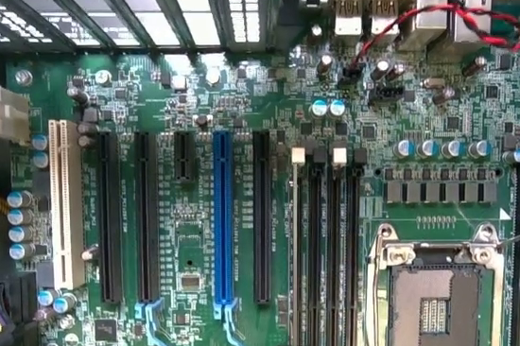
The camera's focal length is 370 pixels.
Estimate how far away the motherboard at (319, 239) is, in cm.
20.0
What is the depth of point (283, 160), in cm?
20.1
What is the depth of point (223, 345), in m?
0.208
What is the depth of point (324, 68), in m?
0.191
